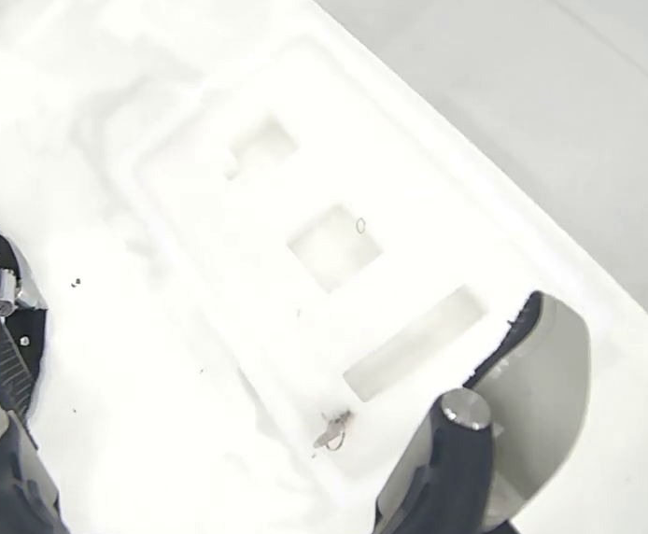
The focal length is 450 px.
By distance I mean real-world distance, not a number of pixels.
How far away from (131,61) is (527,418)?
42.5cm

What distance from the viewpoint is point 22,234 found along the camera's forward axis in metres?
0.362

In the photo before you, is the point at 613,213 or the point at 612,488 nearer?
the point at 612,488

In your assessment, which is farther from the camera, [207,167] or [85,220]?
[85,220]

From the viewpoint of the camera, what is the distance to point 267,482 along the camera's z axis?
0.316 meters

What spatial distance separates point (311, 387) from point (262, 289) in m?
0.074

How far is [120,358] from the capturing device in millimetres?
337

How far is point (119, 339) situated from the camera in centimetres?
34.0

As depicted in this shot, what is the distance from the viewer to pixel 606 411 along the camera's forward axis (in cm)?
31.2

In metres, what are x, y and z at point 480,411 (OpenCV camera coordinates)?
(0.028, 0.026, 0.085)

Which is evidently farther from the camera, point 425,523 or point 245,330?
point 245,330

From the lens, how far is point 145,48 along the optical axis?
15.21 inches

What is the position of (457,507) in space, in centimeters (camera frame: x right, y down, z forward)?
(2.1, 3.8, 7.4)

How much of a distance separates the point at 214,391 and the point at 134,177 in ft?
0.574

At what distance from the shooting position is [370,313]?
1.012ft

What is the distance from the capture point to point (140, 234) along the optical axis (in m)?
0.356

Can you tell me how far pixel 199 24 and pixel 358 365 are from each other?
32.1 cm
